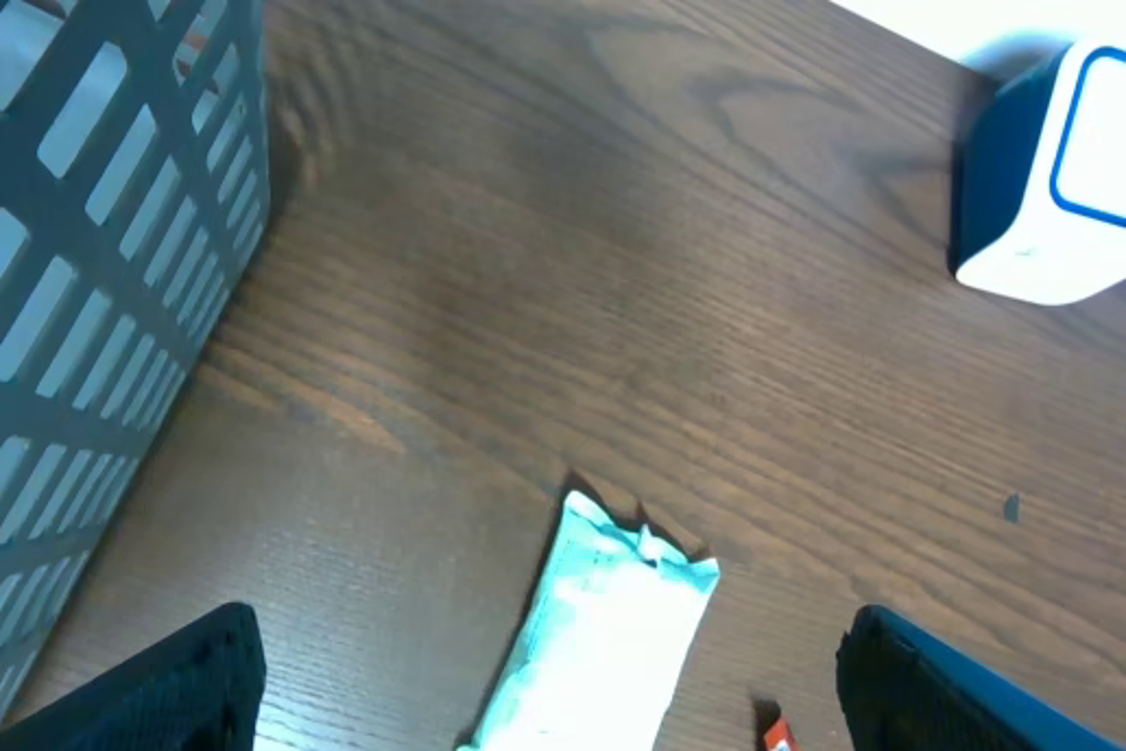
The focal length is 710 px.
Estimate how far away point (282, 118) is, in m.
0.350
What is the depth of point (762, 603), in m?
0.364
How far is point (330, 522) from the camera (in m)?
0.323
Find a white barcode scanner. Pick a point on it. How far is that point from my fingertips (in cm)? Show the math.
Where the fingertips would meet: at (539, 644), depth ≈ 9.5 cm
White barcode scanner: at (1072, 145), depth ≈ 36.7 cm
Forward = object depth - fingertip depth = 36.7 - 9.5 = 27.2 cm
Right of the fingertips ≈ 27.6 cm
Down from the fingertips ≈ -16.4 cm
Straight-line distance = sqrt(forward^2 + right^2 + down^2) = sqrt(27.2^2 + 27.6^2 + (-16.4)^2) = 42.1 cm
